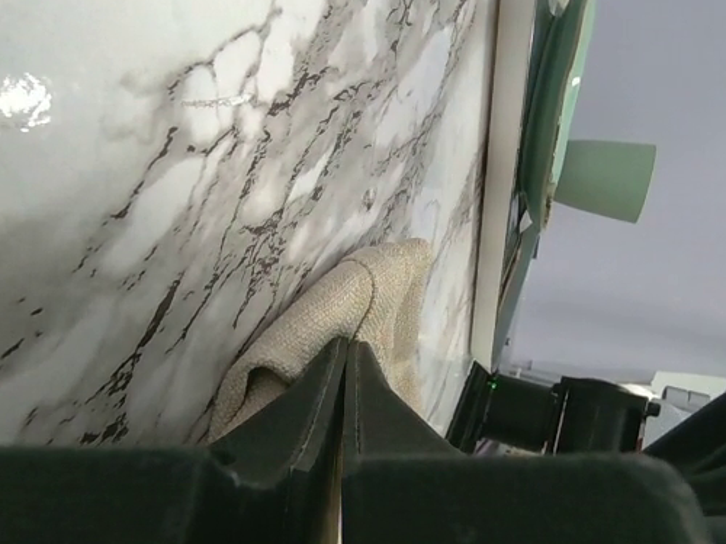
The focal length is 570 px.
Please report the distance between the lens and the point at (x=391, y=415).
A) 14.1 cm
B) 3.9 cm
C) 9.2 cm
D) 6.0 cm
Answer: C
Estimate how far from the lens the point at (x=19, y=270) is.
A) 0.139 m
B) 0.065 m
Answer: B
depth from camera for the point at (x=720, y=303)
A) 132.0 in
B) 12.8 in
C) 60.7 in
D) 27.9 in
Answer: D
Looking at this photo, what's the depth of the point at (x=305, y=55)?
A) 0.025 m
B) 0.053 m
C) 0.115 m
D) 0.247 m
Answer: C
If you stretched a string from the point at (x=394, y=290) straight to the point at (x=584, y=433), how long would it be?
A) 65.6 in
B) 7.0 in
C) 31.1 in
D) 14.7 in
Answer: D
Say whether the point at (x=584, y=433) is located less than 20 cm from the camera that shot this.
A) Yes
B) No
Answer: B
